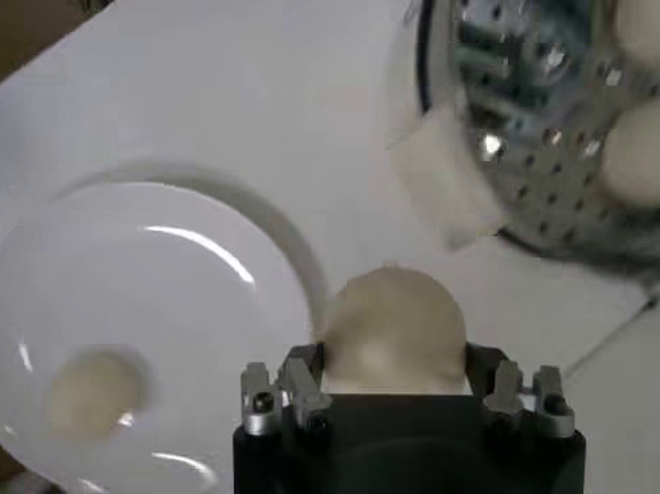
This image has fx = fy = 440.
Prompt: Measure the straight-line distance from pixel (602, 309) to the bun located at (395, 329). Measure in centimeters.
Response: 43.1cm.

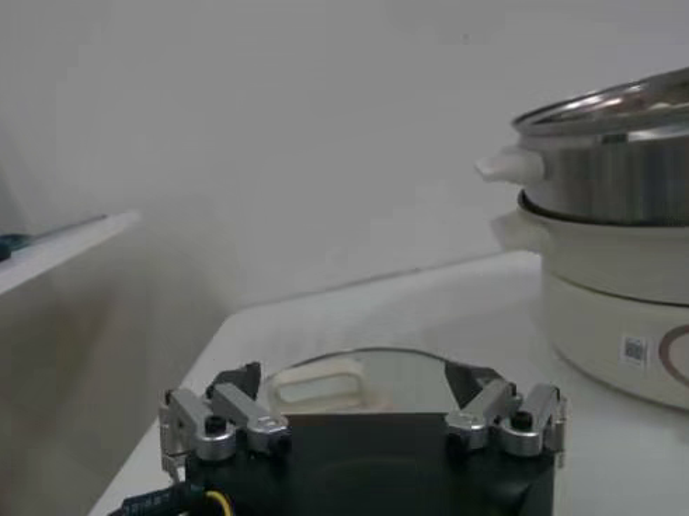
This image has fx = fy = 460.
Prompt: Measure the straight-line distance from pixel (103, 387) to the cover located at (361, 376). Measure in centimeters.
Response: 68.2cm.

